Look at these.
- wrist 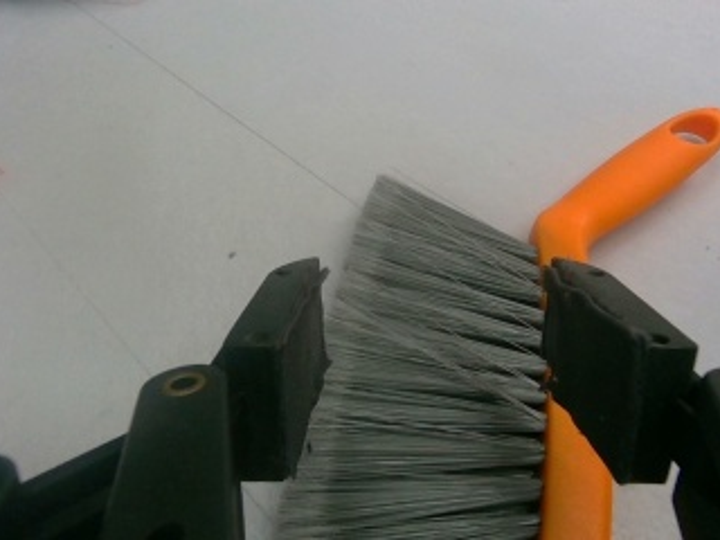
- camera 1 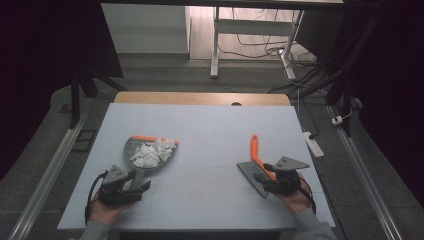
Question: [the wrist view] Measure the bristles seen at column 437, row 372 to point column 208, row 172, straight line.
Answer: 4.9 in

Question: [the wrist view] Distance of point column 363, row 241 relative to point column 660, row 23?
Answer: Close to 8.9 in.

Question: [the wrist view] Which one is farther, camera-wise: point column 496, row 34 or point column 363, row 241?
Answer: point column 496, row 34

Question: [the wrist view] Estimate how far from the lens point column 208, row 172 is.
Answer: 7.9 in, roughly.

